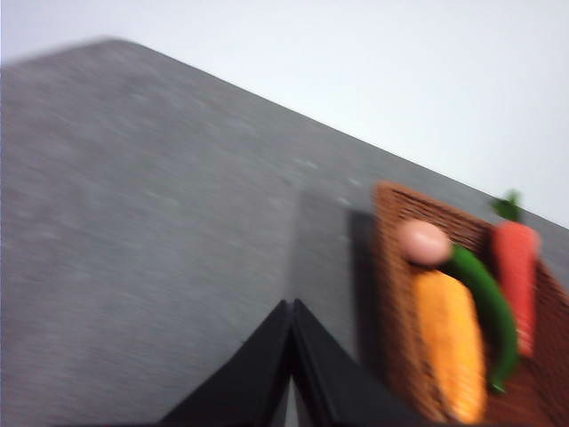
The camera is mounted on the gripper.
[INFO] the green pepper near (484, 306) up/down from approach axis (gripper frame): 136 millimetres down.
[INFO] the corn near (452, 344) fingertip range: 183 millimetres.
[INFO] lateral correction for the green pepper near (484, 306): Right.
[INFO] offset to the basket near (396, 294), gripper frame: 72 millimetres right, 78 millimetres down, 136 millimetres forward.
